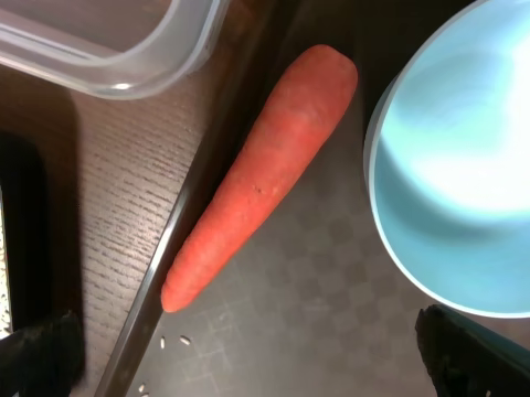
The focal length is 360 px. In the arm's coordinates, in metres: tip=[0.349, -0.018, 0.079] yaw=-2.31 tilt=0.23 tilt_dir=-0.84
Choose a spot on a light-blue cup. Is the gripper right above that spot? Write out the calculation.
Light-blue cup: at (484, 141)
Where the gripper would land: (244, 242)
Gap right in the picture ~ 0.112 m
Gap up in the picture ~ 0.044 m
Picture right, in the arm's axes = (cos(yaw), sin(yaw)) = (cos(-2.31), sin(-2.31)) = (-0.674, -0.739)
Picture up, in the arm's axes = (-sin(yaw), cos(yaw)) = (0.739, -0.674)
Move = gap right * picture right + gap up * picture up = 0.112 * (-0.674, -0.739) + 0.044 * (0.739, -0.674) = (-0.043, -0.112) m
New position = tip + move = (0.349, -0.018) + (-0.043, -0.112) = (0.306, -0.130) m
Distance to move = sqrt((-0.043)**2 + (-0.112)**2) = 0.120 m
Lined up (within 0.02 m)? 0.120 >= 0.02, so no
